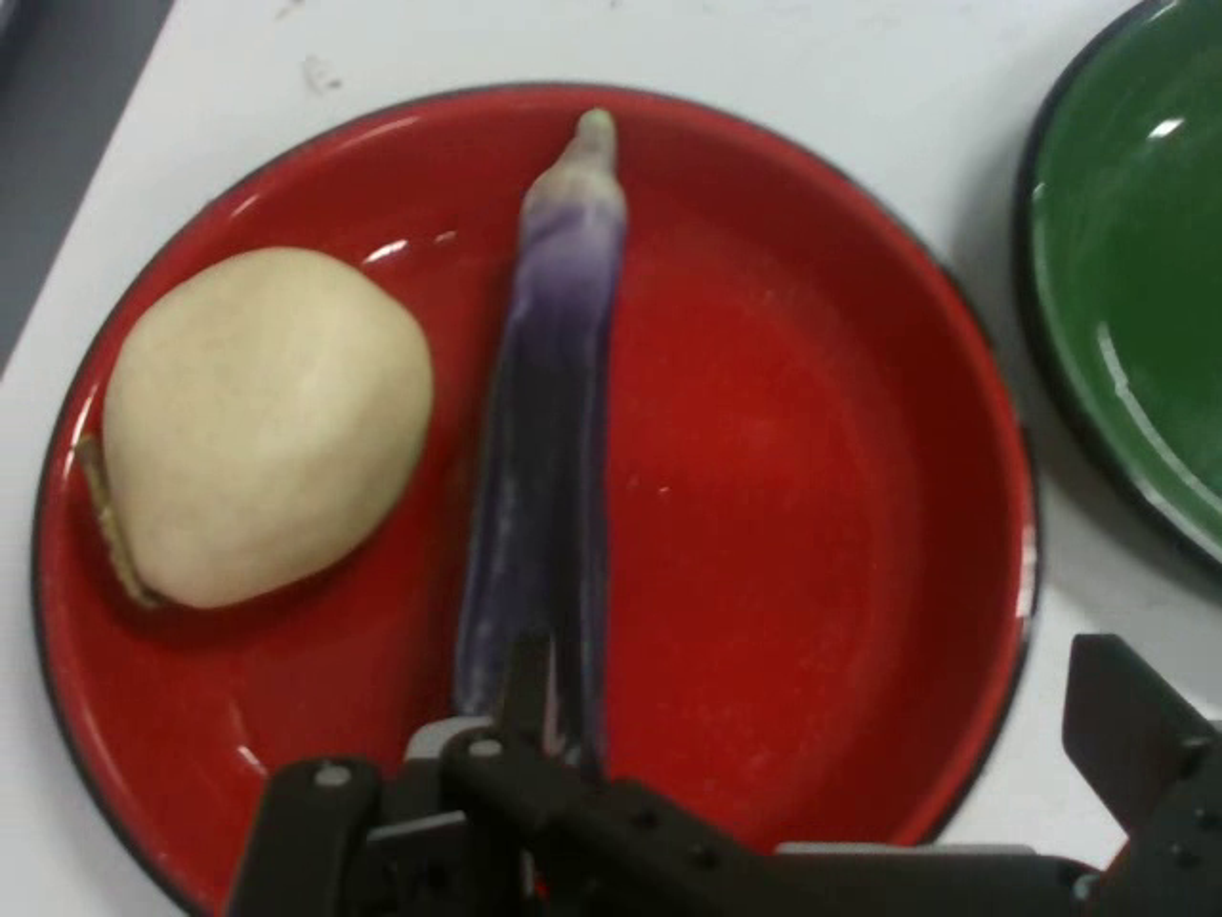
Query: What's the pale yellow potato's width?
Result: 8.5 centimetres or so.
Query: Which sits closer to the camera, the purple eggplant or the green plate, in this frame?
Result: The purple eggplant is in front.
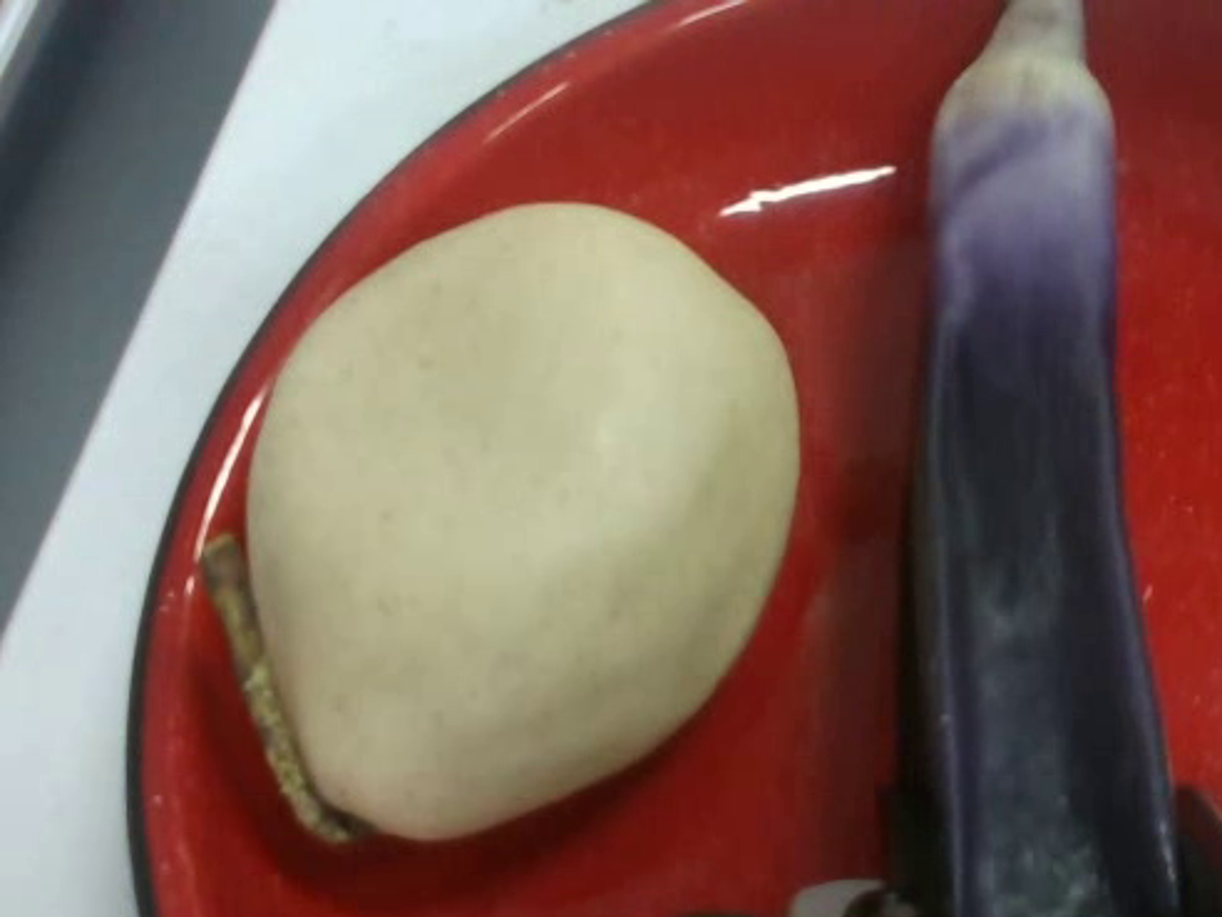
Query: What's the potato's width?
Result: 8.3 centimetres or so.
